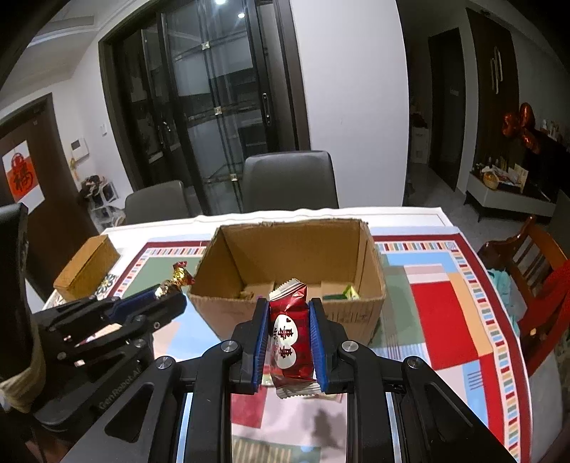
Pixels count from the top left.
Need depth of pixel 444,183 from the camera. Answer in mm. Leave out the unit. 2241
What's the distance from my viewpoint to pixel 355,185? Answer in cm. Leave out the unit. 128.3
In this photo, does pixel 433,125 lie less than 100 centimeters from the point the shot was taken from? No
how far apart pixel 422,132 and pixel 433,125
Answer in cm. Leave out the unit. 22.2
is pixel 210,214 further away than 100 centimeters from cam Yes
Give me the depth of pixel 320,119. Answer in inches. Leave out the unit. 41.7
